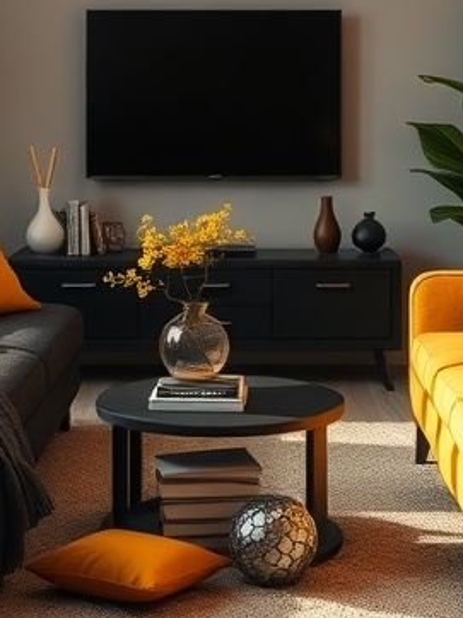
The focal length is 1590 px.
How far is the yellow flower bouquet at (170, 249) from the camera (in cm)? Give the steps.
Edge pixels: (104, 283), (250, 241)
Physical span ≈ 40.8 cm
Apparent span = √((250 − 104)² + (283 − 241)²) = 152 px
Distance = focal length × physical span ÷ apparent span = 1590 × 40.8 ÷ 152 = 426.8 cm
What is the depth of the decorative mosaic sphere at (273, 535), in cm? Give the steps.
Edge pixels: (273, 494), (273, 587)
Physical span ≈ 21.6 cm
Apparent span = 587 − 494 = 93 px
Distance = focal length × physical span ÷ apparent span = 1590 × 21.6 ÷ 93 = 369.3 cm
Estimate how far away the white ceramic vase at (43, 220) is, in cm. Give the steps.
Edge pixels: (44, 186), (44, 254)
Physical span ≈ 26.5 cm
Apparent span = 254 − 186 = 68 px
Distance = focal length × physical span ÷ apparent span = 1590 × 26.5 ÷ 68 = 619.6 cm
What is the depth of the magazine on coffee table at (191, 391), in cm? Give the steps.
Edge pixels: (150, 391), (247, 394)
Physical span ≈ 24.7 cm
Apparent span = √((247 − 150)² + (394 − 391)²) = 97 px
Distance = focal length × physical span ÷ apparent span = 1590 × 24.7 ÷ 97 = 404.9 cm
